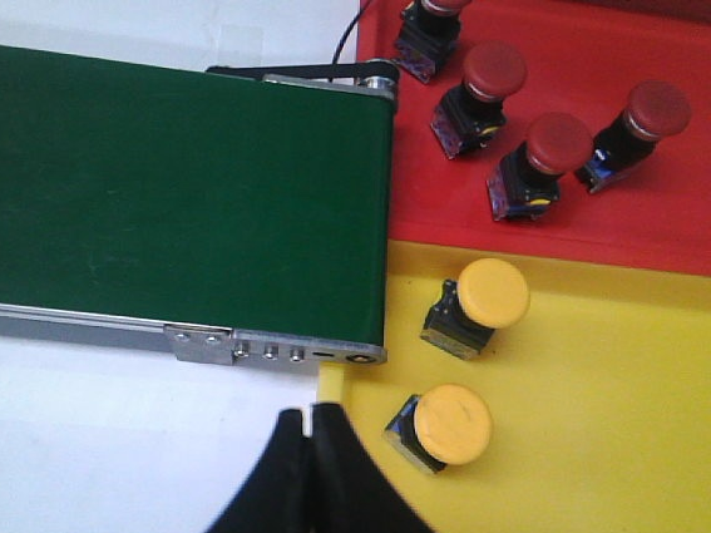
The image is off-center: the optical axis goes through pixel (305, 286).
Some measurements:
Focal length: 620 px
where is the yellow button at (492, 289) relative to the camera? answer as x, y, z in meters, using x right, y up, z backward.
0.096, -0.001, -0.319
